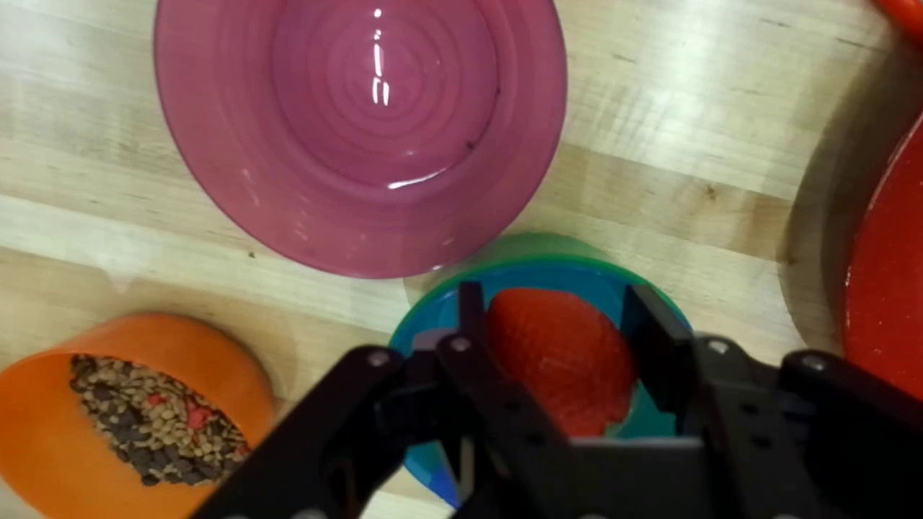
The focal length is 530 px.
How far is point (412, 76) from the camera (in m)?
0.19
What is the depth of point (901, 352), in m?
0.22
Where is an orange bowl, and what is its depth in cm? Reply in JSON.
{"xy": [166, 339], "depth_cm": 22.5}
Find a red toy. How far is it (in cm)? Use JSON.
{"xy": [558, 353], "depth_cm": 13.6}
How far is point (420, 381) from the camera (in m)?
0.12
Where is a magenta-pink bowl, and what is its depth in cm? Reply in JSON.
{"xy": [360, 217], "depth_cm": 20.1}
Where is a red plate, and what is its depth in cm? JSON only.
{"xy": [890, 303], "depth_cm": 21.2}
